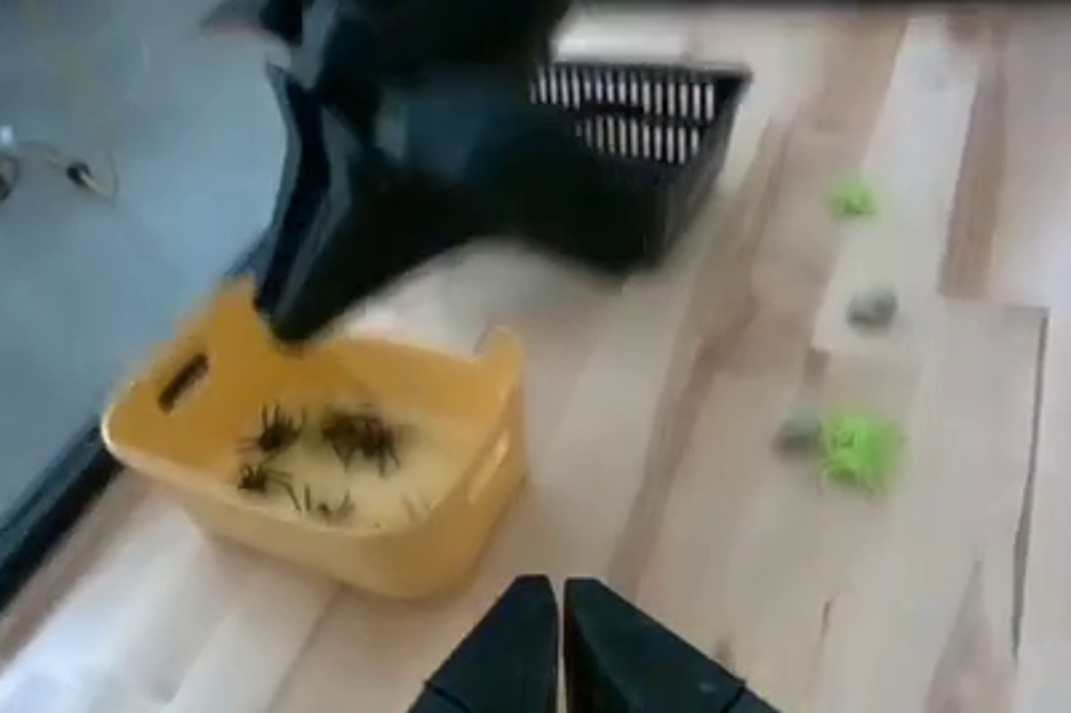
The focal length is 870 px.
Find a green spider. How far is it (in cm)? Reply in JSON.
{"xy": [861, 439], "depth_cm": 32.4}
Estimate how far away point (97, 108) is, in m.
2.790
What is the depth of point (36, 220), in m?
2.390
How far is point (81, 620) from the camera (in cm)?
34.6
